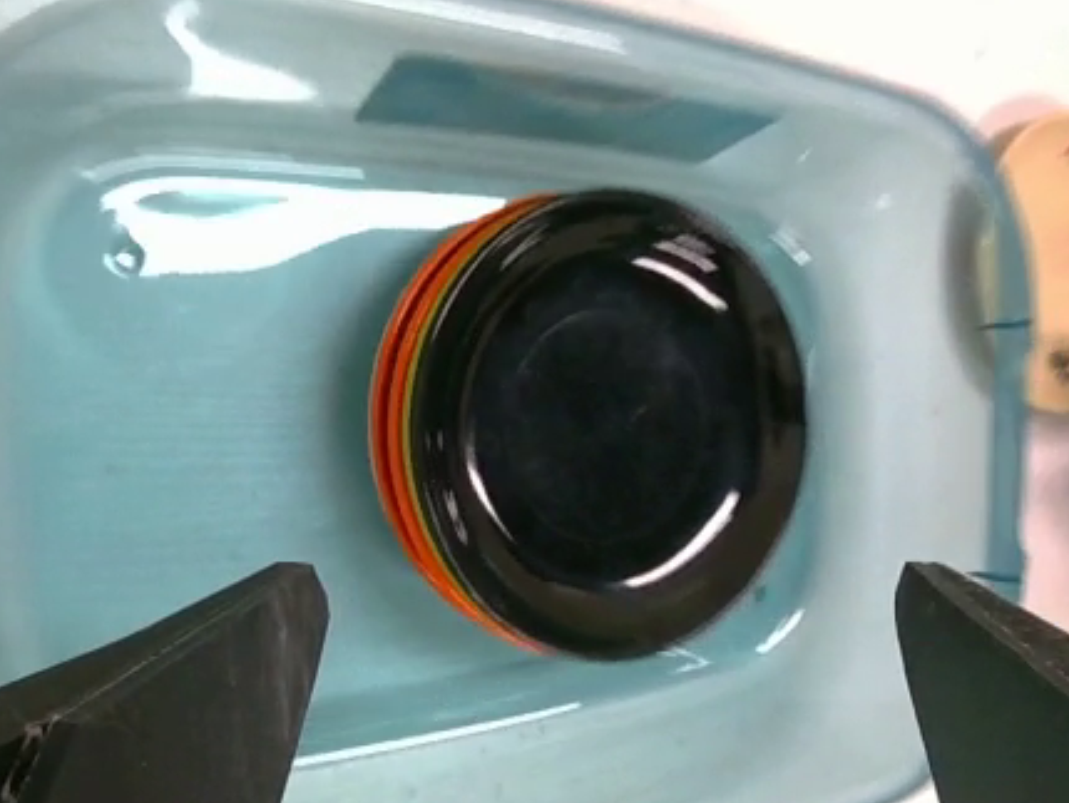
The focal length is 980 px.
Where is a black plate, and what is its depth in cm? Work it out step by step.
Location: (612, 418)
Endpoints: (607, 192), (607, 657)
Size in pixels = 657 - 192 = 465 px
Real size: about 14.5 cm
Depth = focal length * real size / size in pixels = 980 * 14.5 / 465 = 30.6 cm
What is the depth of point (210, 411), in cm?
28.3
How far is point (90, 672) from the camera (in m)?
0.099
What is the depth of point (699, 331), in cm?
32.6
